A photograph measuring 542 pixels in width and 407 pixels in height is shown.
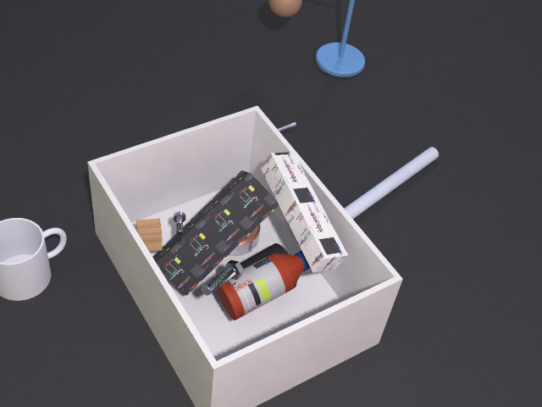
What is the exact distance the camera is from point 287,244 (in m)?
1.32

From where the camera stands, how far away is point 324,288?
4.159 feet

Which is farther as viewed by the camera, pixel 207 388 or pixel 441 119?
pixel 441 119

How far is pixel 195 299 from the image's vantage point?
4.034 feet

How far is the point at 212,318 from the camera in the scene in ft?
3.97

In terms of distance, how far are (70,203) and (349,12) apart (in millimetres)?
676

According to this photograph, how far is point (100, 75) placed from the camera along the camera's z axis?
156.9 centimetres

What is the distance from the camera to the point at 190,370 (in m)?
1.06

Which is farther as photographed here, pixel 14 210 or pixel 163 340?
pixel 14 210

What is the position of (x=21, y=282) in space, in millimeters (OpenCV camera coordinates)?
(-375, 119, 1170)

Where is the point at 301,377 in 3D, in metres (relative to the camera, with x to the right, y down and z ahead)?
(0.045, 0.255, 1.140)

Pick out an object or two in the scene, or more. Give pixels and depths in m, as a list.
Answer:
- bottle [262, 283]: 1.126 m
- mug [19, 248]: 1.241 m

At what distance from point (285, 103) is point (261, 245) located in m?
0.37

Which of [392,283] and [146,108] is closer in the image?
[392,283]

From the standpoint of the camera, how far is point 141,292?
1.16 meters

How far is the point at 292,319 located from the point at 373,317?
151 millimetres

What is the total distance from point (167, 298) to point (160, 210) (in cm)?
32.3

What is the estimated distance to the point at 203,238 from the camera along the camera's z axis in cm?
116.6
